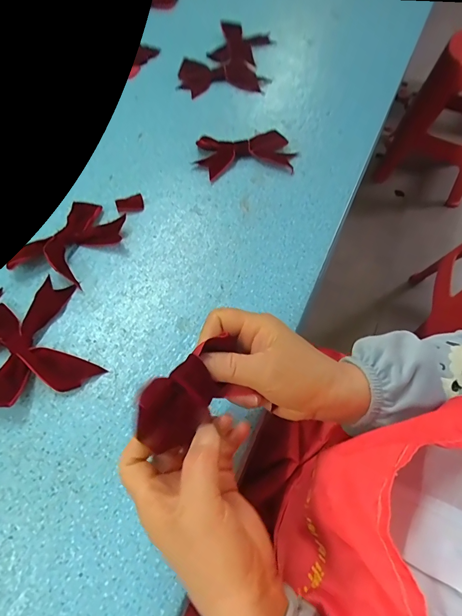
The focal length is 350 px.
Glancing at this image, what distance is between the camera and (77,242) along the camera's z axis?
1.338 ft

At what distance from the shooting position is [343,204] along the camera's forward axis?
0.464 metres

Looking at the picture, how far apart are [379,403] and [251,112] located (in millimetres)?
464

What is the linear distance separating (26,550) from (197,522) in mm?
176

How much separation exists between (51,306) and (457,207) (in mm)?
1604

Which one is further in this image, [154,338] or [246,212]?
[246,212]

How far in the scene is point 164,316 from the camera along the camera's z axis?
0.377 m

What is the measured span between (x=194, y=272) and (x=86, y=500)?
9.53 inches

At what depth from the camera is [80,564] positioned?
27.6cm

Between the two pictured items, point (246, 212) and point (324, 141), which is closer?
point (246, 212)

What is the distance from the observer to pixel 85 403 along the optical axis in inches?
13.06

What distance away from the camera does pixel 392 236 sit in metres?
1.386

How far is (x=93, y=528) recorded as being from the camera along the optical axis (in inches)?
11.31

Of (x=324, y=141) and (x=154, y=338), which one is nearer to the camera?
(x=154, y=338)

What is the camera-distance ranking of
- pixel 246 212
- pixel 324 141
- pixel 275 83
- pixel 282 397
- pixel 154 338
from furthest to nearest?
1. pixel 275 83
2. pixel 324 141
3. pixel 246 212
4. pixel 154 338
5. pixel 282 397

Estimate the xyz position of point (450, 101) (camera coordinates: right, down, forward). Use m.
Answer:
(0.886, -0.833, 1.430)

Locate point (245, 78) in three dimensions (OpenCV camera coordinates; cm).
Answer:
(2.4, -38.0, 58.7)

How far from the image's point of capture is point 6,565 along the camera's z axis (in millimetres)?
272

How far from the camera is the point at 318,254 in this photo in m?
0.422

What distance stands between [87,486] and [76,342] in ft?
0.441

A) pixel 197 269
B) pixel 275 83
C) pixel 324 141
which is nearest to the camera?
pixel 197 269

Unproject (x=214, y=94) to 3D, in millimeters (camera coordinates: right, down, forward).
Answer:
(-26, -339, 560)

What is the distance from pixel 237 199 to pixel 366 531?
1.249 ft
